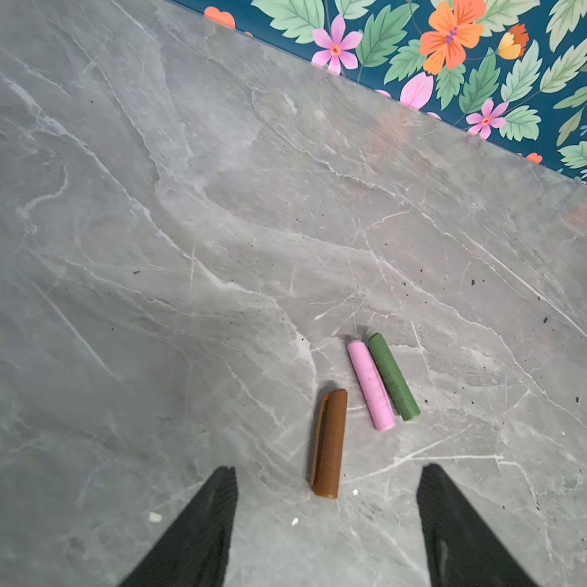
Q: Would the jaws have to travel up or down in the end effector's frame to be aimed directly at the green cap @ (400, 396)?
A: Move the gripper down.
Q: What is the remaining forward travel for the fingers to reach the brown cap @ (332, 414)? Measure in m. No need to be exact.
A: Estimated 0.09 m.
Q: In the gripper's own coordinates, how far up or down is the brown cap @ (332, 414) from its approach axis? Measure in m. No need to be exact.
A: Move the gripper 0.06 m down.
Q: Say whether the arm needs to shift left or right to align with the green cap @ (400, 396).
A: Easy: right.
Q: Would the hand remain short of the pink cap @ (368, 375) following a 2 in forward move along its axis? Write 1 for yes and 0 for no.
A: 1
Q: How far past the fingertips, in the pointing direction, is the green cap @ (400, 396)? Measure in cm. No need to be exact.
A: About 11 cm.
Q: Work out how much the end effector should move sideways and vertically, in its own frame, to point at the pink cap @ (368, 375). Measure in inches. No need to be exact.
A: The gripper should go 1 in right and 2 in down.
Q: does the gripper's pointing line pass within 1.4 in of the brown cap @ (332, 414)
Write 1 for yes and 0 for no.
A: 0
